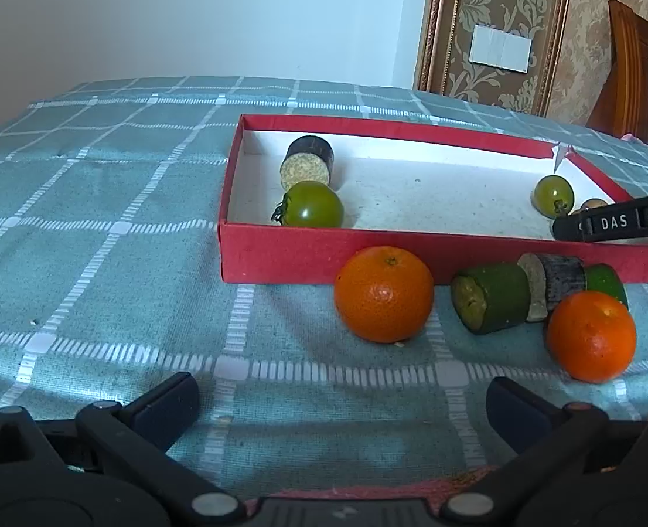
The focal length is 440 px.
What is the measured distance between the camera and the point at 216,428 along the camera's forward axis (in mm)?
143

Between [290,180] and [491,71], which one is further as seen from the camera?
[491,71]

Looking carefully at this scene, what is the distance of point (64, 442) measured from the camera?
0.084 m

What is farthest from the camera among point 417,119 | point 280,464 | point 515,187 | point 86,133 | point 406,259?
point 417,119

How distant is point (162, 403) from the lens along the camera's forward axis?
117 mm

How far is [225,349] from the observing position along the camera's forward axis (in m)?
0.176

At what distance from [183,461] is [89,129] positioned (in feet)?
1.306

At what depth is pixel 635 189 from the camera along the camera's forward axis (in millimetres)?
439

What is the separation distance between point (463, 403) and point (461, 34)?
89.4cm

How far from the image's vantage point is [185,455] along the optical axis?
0.433 feet

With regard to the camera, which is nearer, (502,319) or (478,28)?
(502,319)

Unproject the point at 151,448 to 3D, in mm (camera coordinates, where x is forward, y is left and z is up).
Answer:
(76, 35, -36)

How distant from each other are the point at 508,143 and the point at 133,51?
74.8 cm

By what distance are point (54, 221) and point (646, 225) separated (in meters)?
0.348

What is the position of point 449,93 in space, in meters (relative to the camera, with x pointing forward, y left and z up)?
(0.895, -0.276, 0.380)

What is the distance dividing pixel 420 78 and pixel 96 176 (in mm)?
739

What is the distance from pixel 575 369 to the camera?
16.6cm

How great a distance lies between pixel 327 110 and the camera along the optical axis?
50.8 centimetres

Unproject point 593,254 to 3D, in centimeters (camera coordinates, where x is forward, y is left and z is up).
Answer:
(22.2, -15.8, 0.6)

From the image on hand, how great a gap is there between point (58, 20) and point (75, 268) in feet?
2.565

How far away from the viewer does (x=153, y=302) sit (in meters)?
0.196

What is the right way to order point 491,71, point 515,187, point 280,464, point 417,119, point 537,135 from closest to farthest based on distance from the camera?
point 280,464 < point 515,187 < point 417,119 < point 537,135 < point 491,71

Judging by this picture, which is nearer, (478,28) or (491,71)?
(478,28)
